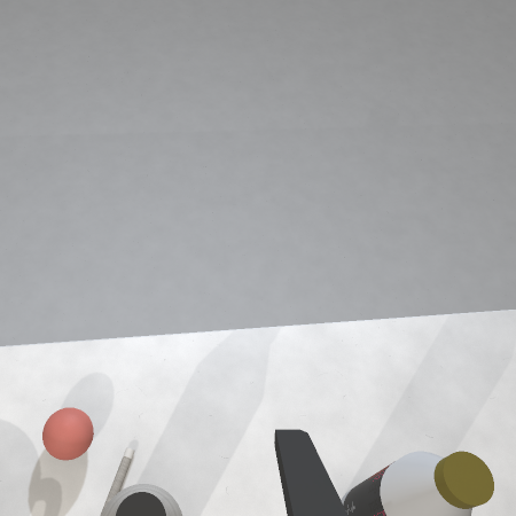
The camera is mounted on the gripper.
The gripper needs to line up with the ball; what side-to-side move does that take? (Unit: centimeters) Answer in JSON. Positive means right. Answer: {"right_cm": -8.2}
Figure out the distance from the fingertips to the pen. (Unit: centimeters) Answer in JSON. Answer: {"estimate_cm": 38.6}
The bottle near (423, 487) sideways from the fingers: how far? (Unit: centimeters) Answer in JSON. Use signs: + is right. Answer: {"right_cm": 16.6}
